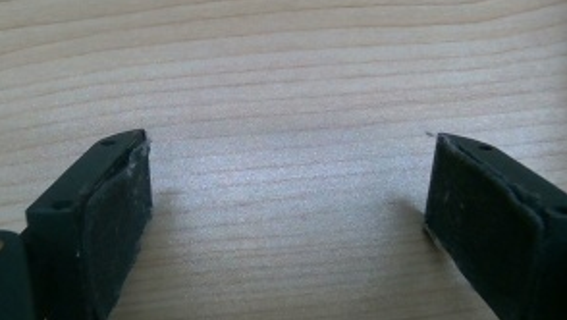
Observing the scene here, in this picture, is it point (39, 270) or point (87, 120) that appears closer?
point (39, 270)

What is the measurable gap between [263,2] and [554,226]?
10.8 centimetres

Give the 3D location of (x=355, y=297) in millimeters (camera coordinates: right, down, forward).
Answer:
(16, 31, 99)

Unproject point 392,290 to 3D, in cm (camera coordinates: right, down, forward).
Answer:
(2.5, 3.0, 10.1)

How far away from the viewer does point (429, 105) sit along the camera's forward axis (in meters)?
0.12

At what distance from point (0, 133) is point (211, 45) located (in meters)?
0.07

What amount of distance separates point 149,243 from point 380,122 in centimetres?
7.1

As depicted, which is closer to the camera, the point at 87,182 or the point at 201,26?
the point at 87,182

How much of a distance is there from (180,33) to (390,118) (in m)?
0.07

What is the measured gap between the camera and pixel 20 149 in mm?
108

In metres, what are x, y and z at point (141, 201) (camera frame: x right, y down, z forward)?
(-0.029, 0.009, 0.085)

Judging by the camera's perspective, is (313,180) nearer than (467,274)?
No

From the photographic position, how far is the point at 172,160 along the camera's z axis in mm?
111

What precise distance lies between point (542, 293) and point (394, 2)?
0.347ft

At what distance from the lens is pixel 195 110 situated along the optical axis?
0.12 meters

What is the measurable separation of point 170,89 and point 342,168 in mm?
54

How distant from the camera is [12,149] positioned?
0.11 meters

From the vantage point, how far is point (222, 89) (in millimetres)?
122

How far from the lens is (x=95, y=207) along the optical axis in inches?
2.55

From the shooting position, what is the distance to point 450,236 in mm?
87

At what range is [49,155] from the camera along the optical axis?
108mm

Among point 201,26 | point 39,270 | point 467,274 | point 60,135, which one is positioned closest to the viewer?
point 39,270

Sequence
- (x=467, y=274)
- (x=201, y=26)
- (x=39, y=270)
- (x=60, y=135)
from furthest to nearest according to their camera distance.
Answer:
(x=201, y=26), (x=60, y=135), (x=467, y=274), (x=39, y=270)
